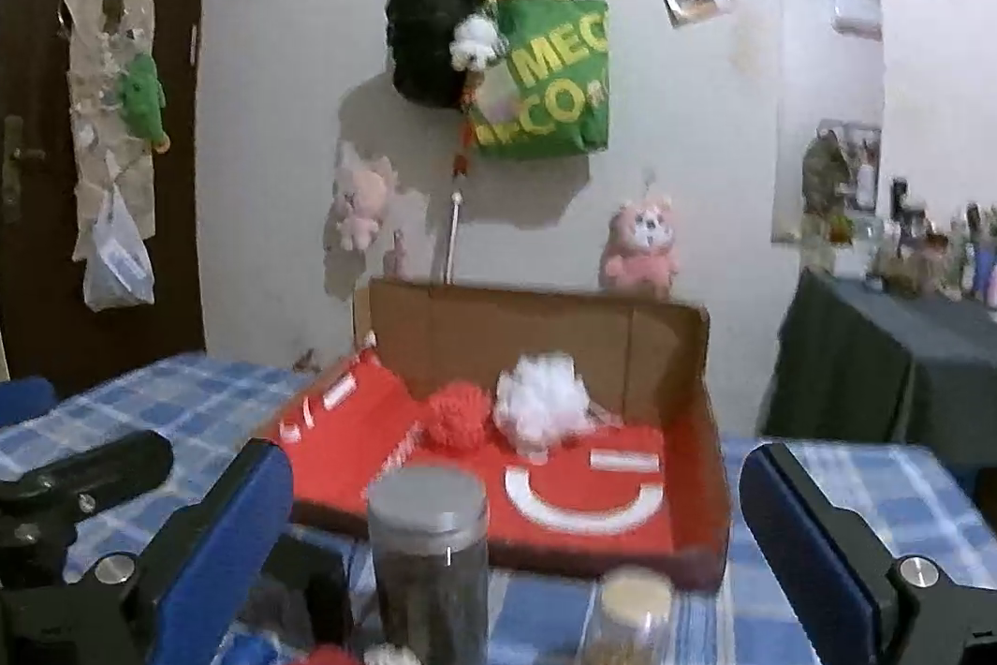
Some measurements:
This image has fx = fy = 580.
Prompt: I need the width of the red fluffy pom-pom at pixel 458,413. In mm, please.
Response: ~60 mm.

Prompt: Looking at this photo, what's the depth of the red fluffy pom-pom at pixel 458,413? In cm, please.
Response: ~52.2 cm.

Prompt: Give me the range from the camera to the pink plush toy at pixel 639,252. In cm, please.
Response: ~137.9 cm.

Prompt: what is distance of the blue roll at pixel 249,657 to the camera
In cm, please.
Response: ~24.9 cm.

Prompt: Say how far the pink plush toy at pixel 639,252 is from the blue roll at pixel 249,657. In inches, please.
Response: ~49.3 in.

